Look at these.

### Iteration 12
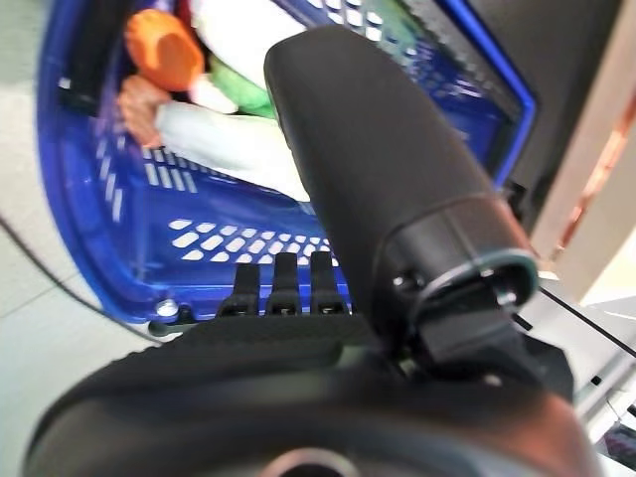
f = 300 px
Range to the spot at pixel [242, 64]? Close to 303 mm.
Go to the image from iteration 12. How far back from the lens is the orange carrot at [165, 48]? Its depth is about 339 mm.

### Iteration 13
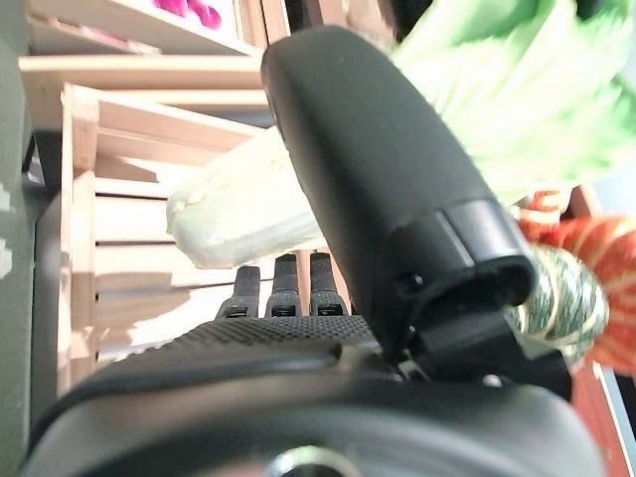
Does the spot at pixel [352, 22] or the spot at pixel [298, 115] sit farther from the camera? I'd go with the spot at pixel [352, 22].
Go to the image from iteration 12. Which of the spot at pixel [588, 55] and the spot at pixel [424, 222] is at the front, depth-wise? The spot at pixel [424, 222], by the look of it.
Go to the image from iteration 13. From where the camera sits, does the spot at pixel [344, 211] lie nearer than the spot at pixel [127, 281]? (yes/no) Yes
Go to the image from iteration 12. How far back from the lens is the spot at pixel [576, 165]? It's 392 mm away.
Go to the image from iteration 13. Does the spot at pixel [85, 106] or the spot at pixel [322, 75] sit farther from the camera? The spot at pixel [85, 106] lies farther out.
